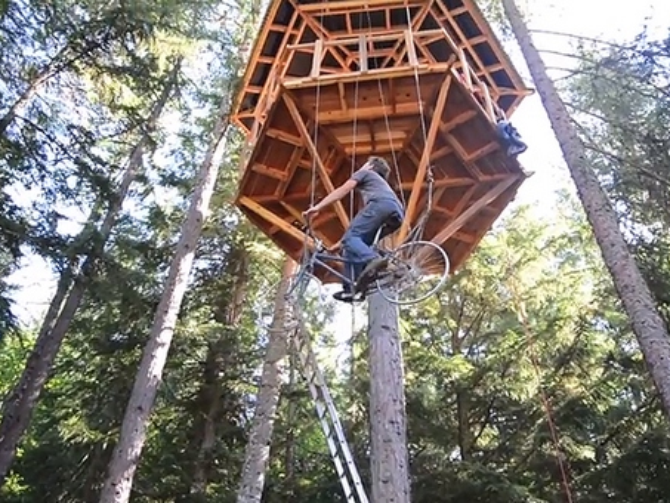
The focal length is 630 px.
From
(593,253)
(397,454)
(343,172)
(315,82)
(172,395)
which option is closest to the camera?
(397,454)

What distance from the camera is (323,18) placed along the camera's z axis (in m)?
8.84

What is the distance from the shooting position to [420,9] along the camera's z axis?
27.5 ft

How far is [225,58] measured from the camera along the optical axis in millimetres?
14142

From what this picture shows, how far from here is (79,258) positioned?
341 inches

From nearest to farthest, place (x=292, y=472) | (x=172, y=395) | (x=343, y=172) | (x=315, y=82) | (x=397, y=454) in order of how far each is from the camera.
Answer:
(x=397, y=454) → (x=315, y=82) → (x=343, y=172) → (x=172, y=395) → (x=292, y=472)

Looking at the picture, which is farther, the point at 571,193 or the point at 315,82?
the point at 571,193

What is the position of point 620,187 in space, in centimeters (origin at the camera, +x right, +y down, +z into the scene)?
(518, -117, 1149)

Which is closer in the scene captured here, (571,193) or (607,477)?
(607,477)

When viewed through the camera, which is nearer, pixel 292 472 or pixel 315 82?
pixel 315 82

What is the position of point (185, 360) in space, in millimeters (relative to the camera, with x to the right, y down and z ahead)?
(-2789, 2029, 11781)

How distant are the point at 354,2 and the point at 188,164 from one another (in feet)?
22.4

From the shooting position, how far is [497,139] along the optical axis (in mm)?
7469

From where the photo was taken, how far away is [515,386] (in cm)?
992

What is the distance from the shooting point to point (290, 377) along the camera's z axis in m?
17.6

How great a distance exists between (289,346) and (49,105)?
213 inches

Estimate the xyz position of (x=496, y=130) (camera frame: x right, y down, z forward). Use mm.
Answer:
(1845, -1380, 7245)

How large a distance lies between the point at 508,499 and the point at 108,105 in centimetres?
907

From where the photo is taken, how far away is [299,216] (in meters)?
8.84

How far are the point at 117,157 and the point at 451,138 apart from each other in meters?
10.2

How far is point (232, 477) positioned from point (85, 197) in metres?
5.64

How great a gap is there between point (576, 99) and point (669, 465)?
1095cm

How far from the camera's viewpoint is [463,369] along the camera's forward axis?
32.3 feet
